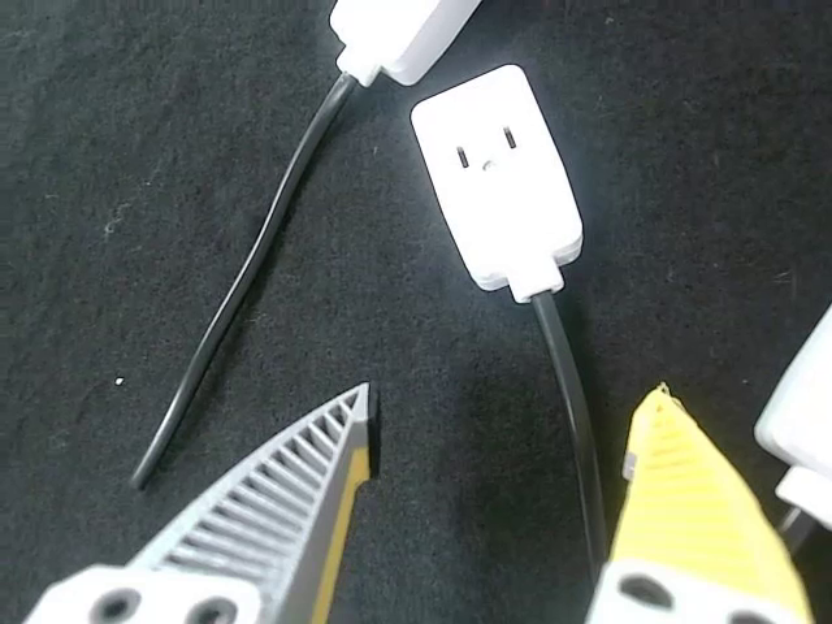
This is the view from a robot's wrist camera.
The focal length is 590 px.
**The face-up socket: how wide?
(a) 15 millimeters
(b) 30 millimeters**
(b)

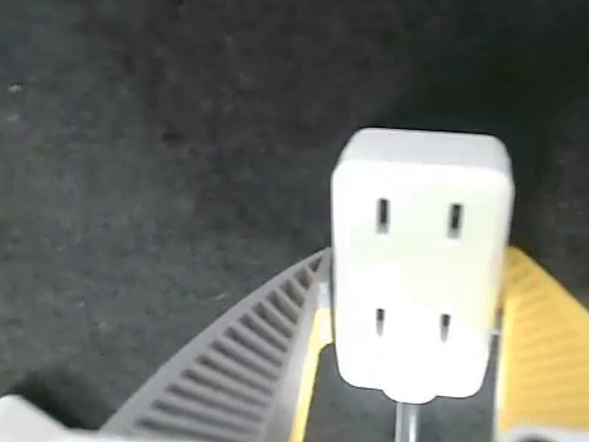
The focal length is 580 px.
**The white outlet block: how wide?
(a) 20 millimeters
(b) 13 millimeters
(c) 30 millimeters**
(c)

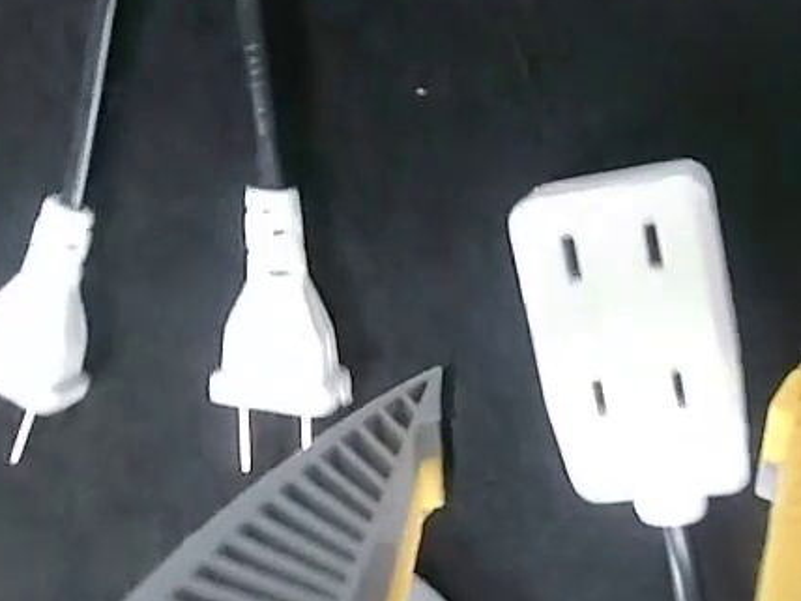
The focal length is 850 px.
**The white outlet socket: how wide?
(a) 32 millimeters
(b) 6 millimeters
(c) 18 millimeters
(d) 10 millimeters**
(a)

